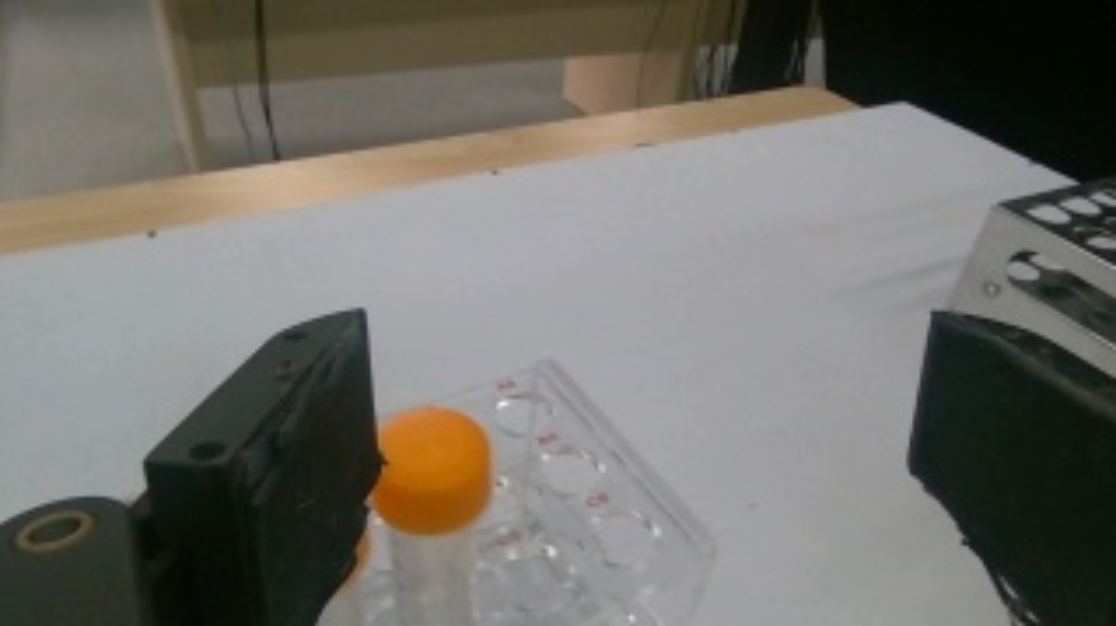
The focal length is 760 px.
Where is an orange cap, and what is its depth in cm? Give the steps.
Location: (428, 498)
Endpoints: (430, 407), (430, 533)
Size in the image = 533 − 407 = 126 px
Physical size ≈ 2.2 cm
Depth = focal length × physical size / size in the image = 760 × 2.2 / 126 = 13.3 cm
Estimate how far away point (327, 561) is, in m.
0.08
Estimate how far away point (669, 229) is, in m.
0.45
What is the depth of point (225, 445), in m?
0.07
